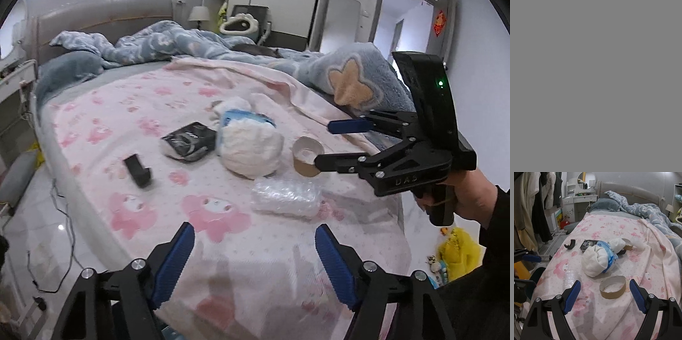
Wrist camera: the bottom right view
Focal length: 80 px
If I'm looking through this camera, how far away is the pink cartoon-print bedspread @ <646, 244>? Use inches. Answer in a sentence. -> The distance from the camera to the pink cartoon-print bedspread @ <646, 244> is 10.0 inches.
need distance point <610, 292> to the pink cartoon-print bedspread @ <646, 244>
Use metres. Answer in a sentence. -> Measured in 3D, the distance from point <610, 292> to the pink cartoon-print bedspread @ <646, 244> is 0.230 metres.
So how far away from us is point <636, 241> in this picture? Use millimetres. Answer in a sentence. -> Point <636, 241> lies at roughly 247 millimetres from the camera.
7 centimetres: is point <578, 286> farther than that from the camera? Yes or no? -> yes
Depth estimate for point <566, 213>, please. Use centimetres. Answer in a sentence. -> The estimated depth of point <566, 213> from the camera is 148.0 centimetres.
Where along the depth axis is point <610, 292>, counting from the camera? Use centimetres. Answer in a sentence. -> The distance from the camera to point <610, 292> is 12.8 centimetres.
